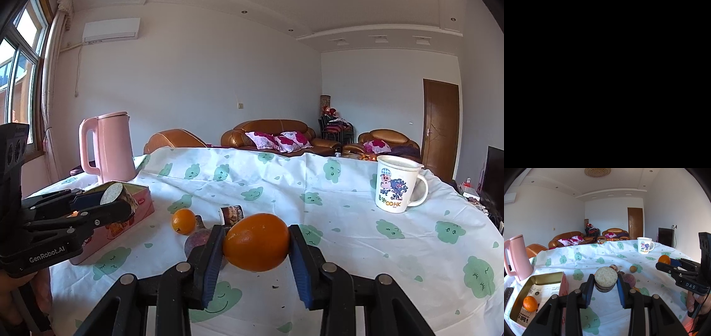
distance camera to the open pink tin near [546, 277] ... 0.21m
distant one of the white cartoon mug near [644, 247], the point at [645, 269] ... the white cartoon mug near [644, 247]
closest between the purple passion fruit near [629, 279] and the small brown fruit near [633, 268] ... the purple passion fruit
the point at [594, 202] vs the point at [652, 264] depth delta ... 3.68m
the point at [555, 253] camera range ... 0.41m
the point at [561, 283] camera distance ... 0.17m
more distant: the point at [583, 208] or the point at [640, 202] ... the point at [583, 208]
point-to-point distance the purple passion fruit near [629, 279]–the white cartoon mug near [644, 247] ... 0.33m
